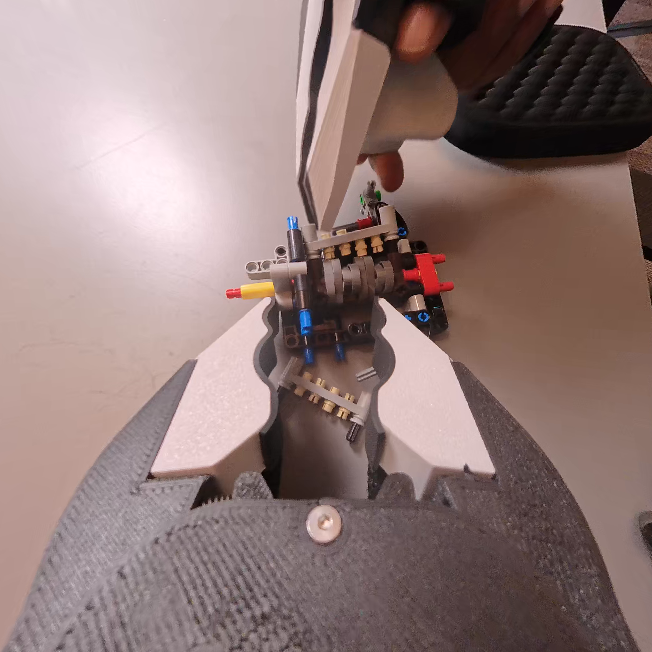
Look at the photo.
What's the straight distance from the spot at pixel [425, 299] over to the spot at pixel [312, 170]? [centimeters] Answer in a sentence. A string stretched from the spot at pixel [425, 299] to the spot at pixel [312, 170] would measure 8.4 centimeters.
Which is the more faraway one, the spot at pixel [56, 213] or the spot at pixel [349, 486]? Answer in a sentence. Between the spot at pixel [56, 213] and the spot at pixel [349, 486], the one lying at greater depth is the spot at pixel [56, 213].
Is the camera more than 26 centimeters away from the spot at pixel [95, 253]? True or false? False
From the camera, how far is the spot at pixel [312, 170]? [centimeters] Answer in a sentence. The range from the camera to the spot at pixel [312, 170] is 12.1 centimeters.
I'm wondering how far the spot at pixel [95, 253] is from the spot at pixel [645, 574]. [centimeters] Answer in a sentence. The distance from the spot at pixel [645, 574] to the spot at pixel [95, 253] is 32.0 centimeters.
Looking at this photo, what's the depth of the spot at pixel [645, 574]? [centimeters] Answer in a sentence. Looking through the camera, the spot at pixel [645, 574] is about 13.1 centimeters away.
